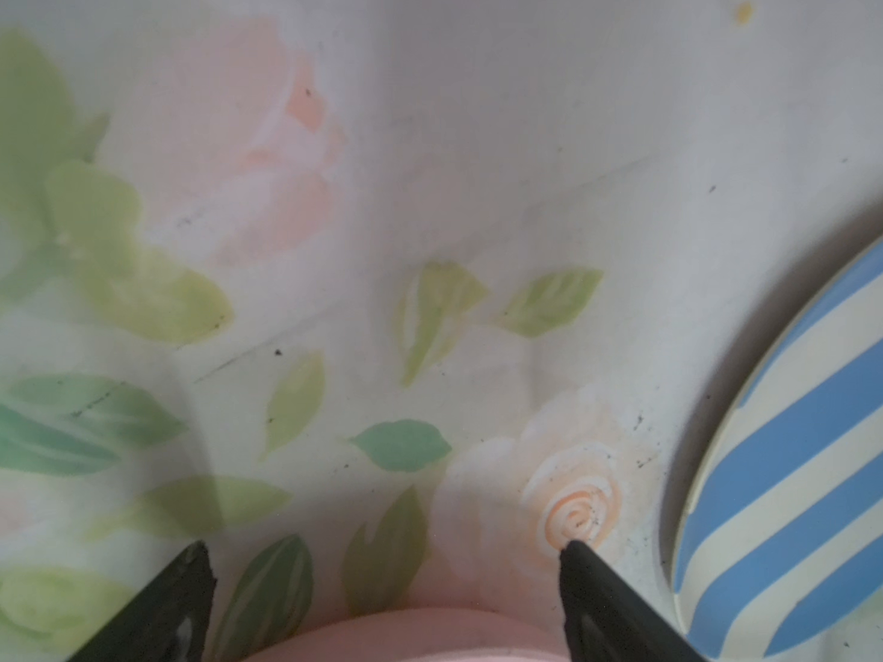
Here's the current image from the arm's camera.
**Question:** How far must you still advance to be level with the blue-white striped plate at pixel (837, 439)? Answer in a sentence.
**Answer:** In the pointing direction, the distance still to close between the jaws and the blue-white striped plate at pixel (837, 439) is 6.9 cm.

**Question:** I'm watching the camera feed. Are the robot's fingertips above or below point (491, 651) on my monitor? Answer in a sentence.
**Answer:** The robot's fingertips appear above point (491, 651) in the picture.

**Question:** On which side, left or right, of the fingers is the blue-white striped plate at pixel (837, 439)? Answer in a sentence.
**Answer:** To reach the blue-white striped plate at pixel (837, 439), the hand has to go right.

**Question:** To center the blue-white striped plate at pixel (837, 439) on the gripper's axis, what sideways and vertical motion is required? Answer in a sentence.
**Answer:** The in-plane displacement from the gripper axis to the blue-white striped plate at pixel (837, 439) amounts to 18.5 cm right and 2.2 cm down.

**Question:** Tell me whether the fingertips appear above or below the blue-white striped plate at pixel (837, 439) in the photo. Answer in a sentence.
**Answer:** The fingertips appear below the blue-white striped plate at pixel (837, 439) in the photo.

